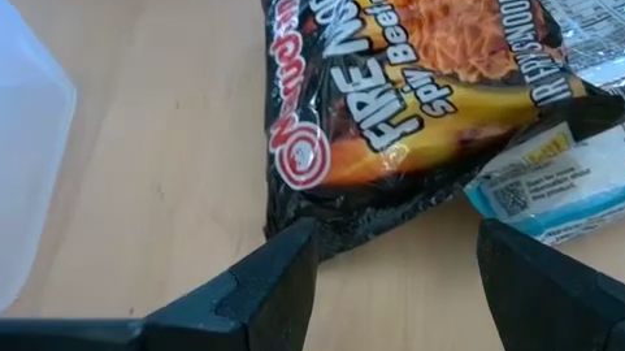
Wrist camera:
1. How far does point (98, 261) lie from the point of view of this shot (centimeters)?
17.8 centimeters.
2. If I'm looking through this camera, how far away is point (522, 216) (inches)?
5.5 inches.
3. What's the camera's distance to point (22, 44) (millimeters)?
239 millimeters.
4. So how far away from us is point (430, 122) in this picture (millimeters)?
130 millimeters.
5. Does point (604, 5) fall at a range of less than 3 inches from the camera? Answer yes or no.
No.
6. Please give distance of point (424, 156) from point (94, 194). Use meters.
0.144 meters.
